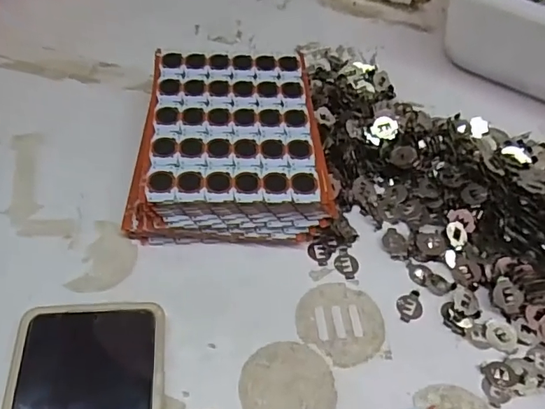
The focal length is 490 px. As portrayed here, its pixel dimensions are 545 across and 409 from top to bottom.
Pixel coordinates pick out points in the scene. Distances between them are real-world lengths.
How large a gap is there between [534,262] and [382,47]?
0.261 m

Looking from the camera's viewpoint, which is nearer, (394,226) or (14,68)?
(394,226)

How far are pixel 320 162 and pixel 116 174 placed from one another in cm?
15.0

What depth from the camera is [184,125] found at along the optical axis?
13.43 inches

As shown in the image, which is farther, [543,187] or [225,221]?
[543,187]

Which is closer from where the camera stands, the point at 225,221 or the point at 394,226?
the point at 225,221

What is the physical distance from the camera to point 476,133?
402mm

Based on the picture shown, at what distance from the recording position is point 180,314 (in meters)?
0.301

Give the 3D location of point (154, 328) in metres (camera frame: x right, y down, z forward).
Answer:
(-0.069, 0.073, 0.285)

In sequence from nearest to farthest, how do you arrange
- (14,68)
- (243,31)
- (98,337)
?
(98,337) < (14,68) < (243,31)

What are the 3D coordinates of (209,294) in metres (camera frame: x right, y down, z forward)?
(-0.040, 0.057, 0.311)

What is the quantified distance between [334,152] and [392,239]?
7.8 centimetres

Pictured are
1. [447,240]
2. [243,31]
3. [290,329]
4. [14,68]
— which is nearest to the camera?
[290,329]

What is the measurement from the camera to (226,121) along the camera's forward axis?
1.143 ft

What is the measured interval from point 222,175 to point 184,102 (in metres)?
0.074

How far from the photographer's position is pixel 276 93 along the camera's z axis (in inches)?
14.58

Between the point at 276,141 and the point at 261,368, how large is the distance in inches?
5.88

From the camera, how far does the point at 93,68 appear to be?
0.434 meters

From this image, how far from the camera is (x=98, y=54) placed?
0.444m

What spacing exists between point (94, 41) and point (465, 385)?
41.4 centimetres

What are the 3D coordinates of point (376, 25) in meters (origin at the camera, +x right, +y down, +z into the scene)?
(0.106, -0.183, 0.513)

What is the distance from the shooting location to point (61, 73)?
0.424m

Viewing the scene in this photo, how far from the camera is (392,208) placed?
0.367m
